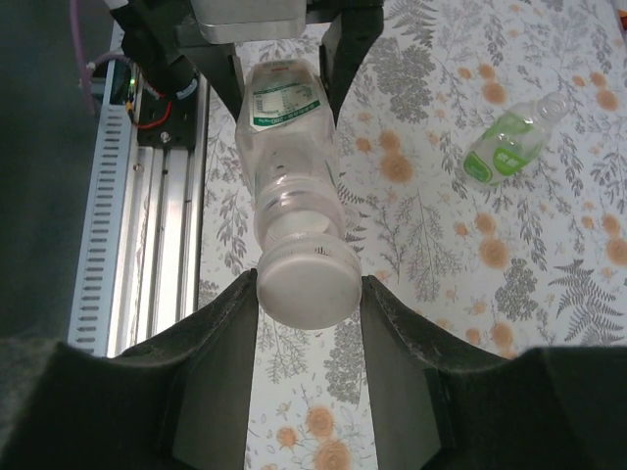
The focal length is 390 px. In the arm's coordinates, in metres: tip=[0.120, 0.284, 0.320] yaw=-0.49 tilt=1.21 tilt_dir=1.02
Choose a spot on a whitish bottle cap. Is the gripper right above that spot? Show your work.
Whitish bottle cap: at (306, 282)
Where the gripper would land: (310, 282)
Offset right in the picture: about -0.003 m
Offset up in the picture: about -0.003 m
Picture right, in the arm's axes = (cos(yaw), sin(yaw)) = (cos(-0.49), sin(-0.49)) = (0.882, -0.471)
Picture up, in the arm's axes = (-sin(yaw), cos(yaw)) = (0.471, 0.882)
Move = offset right * picture right + offset up * picture up = -0.003 * (0.882, -0.471) + (-0.003) * (0.471, 0.882) = (-0.004, -0.001) m
New position = tip + move = (0.120, 0.284) + (-0.004, -0.001) = (0.116, 0.283) m
Length of the move = sqrt((-0.004)^2 + (-0.001)^2) = 0.004 m
Lined up (within 0.02 m)? 0.004 < 0.02, so yes
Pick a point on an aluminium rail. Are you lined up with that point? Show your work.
Aluminium rail: at (147, 196)
Where the gripper would land: (310, 282)
Offset right in the picture: about -0.157 m
Offset up in the picture: about 0.165 m
Picture right, in the arm's axes = (cos(yaw), sin(yaw)) = (cos(-0.49), sin(-0.49)) = (0.882, -0.471)
Picture up, in the arm's axes = (-sin(yaw), cos(yaw)) = (0.471, 0.882)
Move = offset right * picture right + offset up * picture up = -0.157 * (0.882, -0.471) + 0.165 * (0.471, 0.882) = (-0.061, 0.219) m
New position = tip + move = (0.120, 0.284) + (-0.061, 0.219) = (0.059, 0.503) m
Length of the move = sqrt((-0.061)^2 + 0.219^2) = 0.227 m
Lined up (within 0.02 m)? 0.227 >= 0.02, so no
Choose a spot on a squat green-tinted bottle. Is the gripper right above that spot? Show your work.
Squat green-tinted bottle: at (509, 147)
Where the gripper would land: (310, 282)
Offset right in the picture: about 0.260 m
Offset up in the picture: about 0.210 m
Picture right, in the arm's axes = (cos(yaw), sin(yaw)) = (cos(-0.49), sin(-0.49)) = (0.882, -0.471)
Picture up, in the arm's axes = (-sin(yaw), cos(yaw)) = (0.471, 0.882)
Move = offset right * picture right + offset up * picture up = 0.260 * (0.882, -0.471) + 0.210 * (0.471, 0.882) = (0.328, 0.063) m
New position = tip + move = (0.120, 0.284) + (0.328, 0.063) = (0.448, 0.347) m
Length of the move = sqrt(0.328^2 + 0.063^2) = 0.334 m
Lined up (within 0.02 m)? 0.334 >= 0.02, so no
